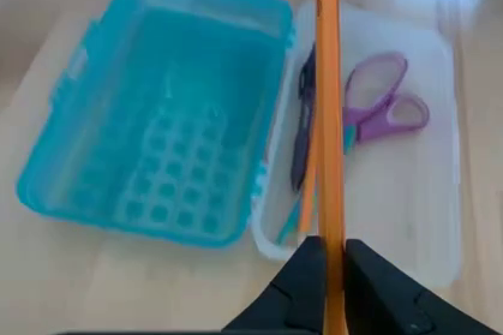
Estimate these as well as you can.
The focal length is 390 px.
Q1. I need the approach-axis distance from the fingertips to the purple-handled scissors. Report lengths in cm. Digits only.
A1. 23.6

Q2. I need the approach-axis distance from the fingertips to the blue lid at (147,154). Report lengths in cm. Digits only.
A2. 17.0

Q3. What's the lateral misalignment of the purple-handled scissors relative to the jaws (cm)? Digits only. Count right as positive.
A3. 6.2

